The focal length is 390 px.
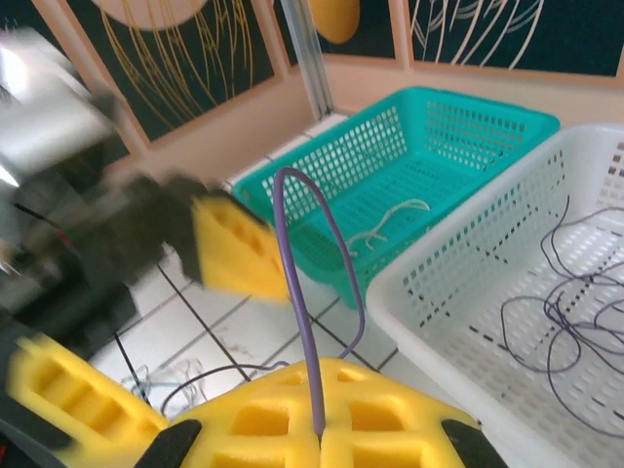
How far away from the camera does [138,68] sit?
0.68 meters

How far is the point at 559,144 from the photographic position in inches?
16.30

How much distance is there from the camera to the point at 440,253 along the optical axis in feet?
1.20

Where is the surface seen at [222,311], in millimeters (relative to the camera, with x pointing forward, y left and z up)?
(509, 118, -97)

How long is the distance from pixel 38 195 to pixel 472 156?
55.7cm

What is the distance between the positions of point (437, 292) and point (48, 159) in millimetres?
346

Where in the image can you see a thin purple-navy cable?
[297,292]

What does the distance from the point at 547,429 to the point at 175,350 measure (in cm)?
40.1

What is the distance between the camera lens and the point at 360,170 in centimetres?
61.8

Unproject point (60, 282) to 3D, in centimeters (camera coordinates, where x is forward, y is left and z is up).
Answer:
(16.7, 11.0, -1.9)

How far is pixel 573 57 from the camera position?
482 millimetres

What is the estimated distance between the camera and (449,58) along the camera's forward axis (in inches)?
24.31

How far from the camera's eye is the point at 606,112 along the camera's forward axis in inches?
19.27

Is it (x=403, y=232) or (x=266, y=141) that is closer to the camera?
(x=403, y=232)

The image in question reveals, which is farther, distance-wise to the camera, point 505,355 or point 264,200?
point 264,200

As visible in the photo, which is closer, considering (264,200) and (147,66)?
(264,200)

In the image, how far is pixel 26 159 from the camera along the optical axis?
0.11m

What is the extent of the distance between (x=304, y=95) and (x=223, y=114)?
211mm
